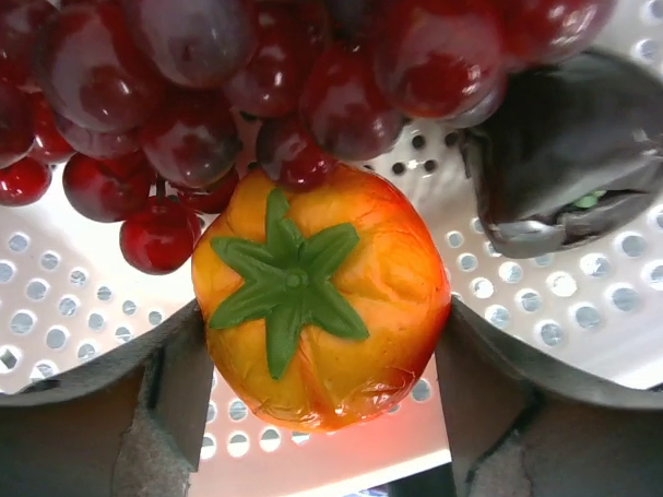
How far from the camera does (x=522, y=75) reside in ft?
0.365

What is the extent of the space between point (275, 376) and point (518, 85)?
9.8 centimetres

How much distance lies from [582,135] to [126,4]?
9.9 cm

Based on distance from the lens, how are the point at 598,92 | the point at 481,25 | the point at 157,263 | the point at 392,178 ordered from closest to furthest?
1. the point at 481,25
2. the point at 598,92
3. the point at 157,263
4. the point at 392,178

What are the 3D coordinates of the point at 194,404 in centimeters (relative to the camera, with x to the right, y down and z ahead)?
(-3.5, 4.0, 11.0)

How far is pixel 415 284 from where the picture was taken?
10.9 cm

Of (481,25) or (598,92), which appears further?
(598,92)

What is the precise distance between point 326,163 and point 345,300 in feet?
0.111

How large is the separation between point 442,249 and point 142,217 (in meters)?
0.107

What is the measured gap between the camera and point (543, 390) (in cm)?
6.9

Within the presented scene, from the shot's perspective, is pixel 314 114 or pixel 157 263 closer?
pixel 314 114

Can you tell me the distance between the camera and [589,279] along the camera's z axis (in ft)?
0.437

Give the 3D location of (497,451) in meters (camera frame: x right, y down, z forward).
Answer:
(0.034, 0.042, 0.087)

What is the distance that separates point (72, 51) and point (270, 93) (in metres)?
0.033

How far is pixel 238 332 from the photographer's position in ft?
0.369

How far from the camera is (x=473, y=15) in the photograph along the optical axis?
62 millimetres

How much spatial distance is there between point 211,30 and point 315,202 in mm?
54

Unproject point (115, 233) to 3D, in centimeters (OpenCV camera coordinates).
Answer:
(-8.1, -0.6, 16.0)

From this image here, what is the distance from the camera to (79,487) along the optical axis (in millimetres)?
64

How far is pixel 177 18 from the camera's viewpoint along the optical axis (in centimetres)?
6.1

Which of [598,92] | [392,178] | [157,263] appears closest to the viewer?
[598,92]

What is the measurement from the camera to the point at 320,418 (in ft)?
0.360

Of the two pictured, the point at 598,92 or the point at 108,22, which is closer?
the point at 108,22
